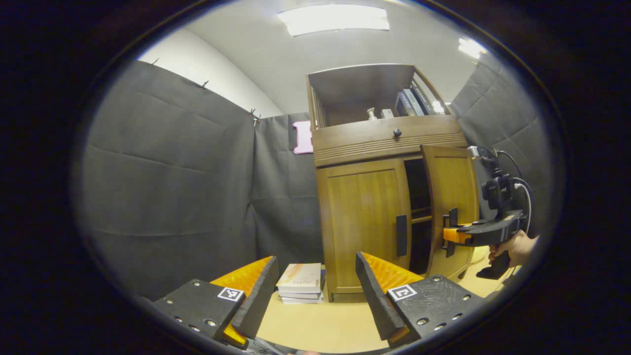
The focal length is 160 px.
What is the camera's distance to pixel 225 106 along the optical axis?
92.7 cm

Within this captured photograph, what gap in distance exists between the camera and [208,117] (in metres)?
0.788

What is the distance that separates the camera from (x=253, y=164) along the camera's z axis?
1050mm

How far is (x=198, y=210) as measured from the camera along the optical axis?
67.1 centimetres

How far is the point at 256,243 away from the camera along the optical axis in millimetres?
974

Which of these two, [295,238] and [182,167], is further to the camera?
[295,238]

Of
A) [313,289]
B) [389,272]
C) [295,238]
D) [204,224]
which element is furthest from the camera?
[295,238]

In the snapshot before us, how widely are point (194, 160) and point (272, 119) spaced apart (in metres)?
0.667

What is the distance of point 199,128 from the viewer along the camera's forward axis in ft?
2.397

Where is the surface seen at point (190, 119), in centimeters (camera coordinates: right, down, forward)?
(-75.4, -41.8, 66.0)

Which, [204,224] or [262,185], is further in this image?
[262,185]

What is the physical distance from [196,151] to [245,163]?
375mm

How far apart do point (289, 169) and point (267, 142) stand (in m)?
0.286

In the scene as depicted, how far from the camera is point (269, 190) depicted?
100.9cm

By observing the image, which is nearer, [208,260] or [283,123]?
[208,260]

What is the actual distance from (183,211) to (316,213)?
30.62 inches

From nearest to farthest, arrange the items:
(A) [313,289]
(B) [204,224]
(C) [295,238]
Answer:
(A) [313,289], (B) [204,224], (C) [295,238]

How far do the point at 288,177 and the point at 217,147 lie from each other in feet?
1.706

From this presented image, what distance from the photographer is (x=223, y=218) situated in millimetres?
793

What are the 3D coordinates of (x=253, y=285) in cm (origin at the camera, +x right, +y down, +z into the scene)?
(-4.2, 8.1, 7.9)

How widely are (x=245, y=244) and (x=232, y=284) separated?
97.4 cm

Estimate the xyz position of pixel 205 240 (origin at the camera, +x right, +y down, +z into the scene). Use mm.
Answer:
(-601, 375, 652)

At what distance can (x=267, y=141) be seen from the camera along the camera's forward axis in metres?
1.060
